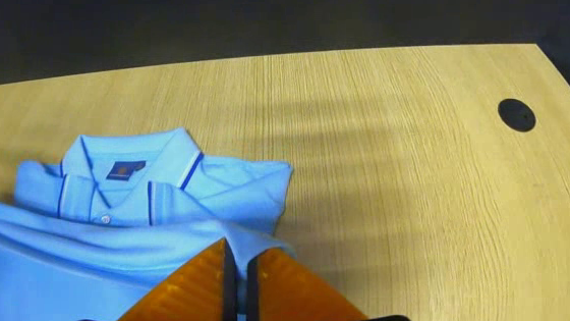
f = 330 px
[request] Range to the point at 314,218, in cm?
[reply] 27.5cm.
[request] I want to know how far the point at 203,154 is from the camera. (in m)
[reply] 0.323m.
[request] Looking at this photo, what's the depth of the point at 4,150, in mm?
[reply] 333mm.
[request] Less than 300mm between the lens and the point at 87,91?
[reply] No.
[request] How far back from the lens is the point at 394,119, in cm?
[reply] 32.8cm.
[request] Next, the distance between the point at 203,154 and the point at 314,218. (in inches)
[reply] 5.2in.
